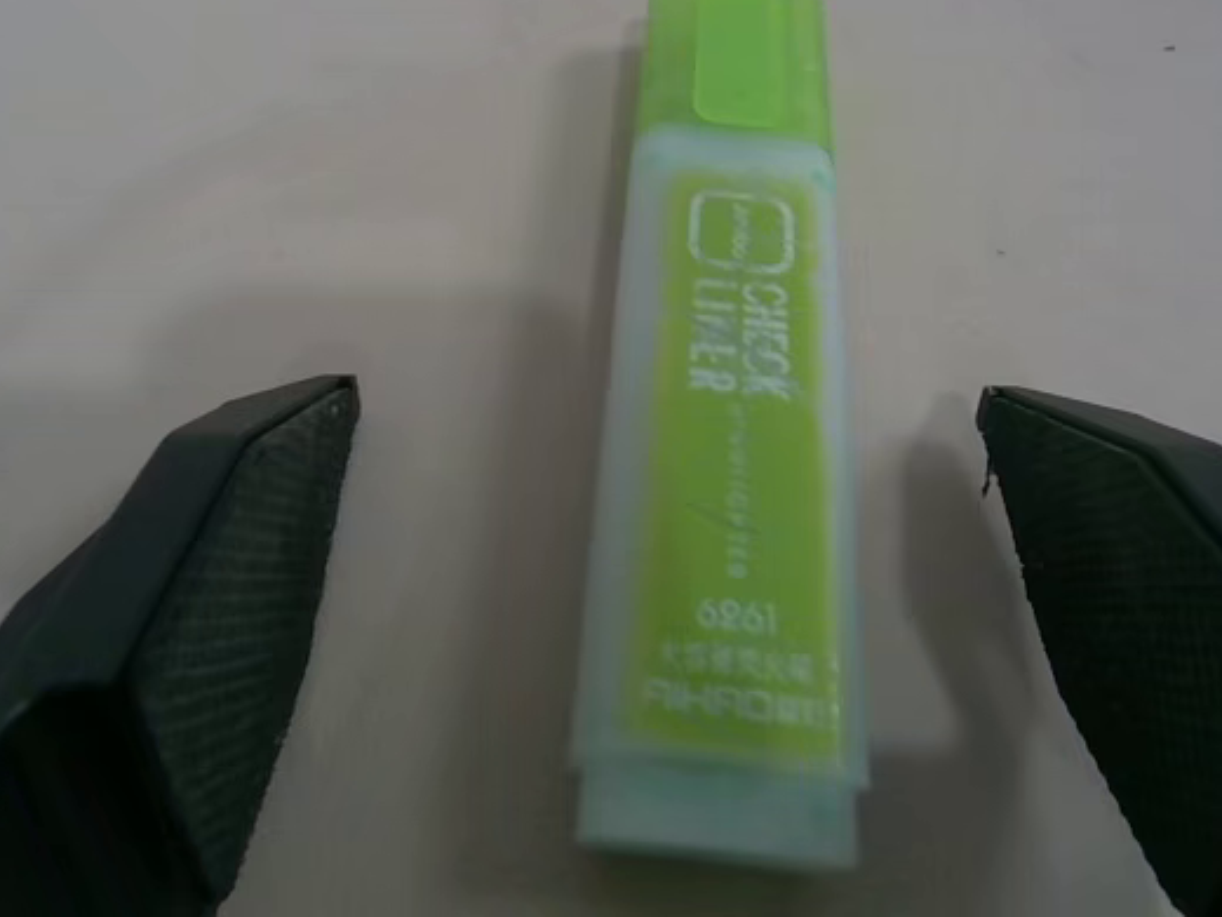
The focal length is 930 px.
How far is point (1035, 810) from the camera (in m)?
0.087
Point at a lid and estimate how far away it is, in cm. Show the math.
Location: (734, 57)
Edge pixels: (646, 39), (824, 57)
Size in the image = √((824 - 646)² + (57 - 39)²) = 179 px
Real size ≈ 2.3 cm
Distance from the camera = focal length · real size / size in the image = 930 · 2.3 / 179 = 11.9 cm
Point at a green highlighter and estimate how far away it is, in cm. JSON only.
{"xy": [717, 718], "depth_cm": 7.4}
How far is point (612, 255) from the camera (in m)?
0.122
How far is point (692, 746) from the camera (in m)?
0.073
